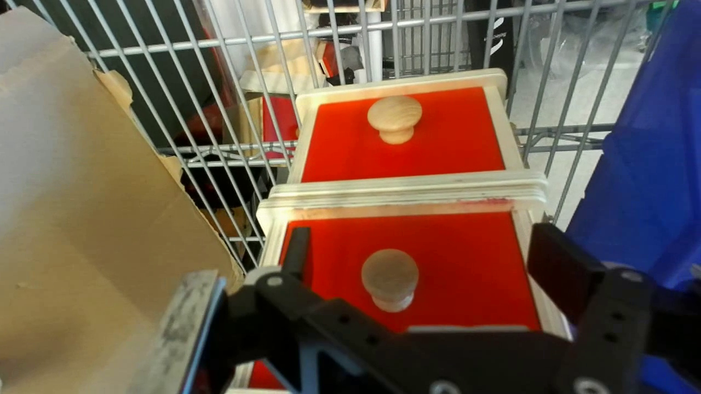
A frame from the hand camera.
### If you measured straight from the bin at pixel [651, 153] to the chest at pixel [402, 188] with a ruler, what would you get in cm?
14.9

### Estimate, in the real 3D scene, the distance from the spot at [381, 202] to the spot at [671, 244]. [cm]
15.1

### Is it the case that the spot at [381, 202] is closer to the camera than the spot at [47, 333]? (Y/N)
Y

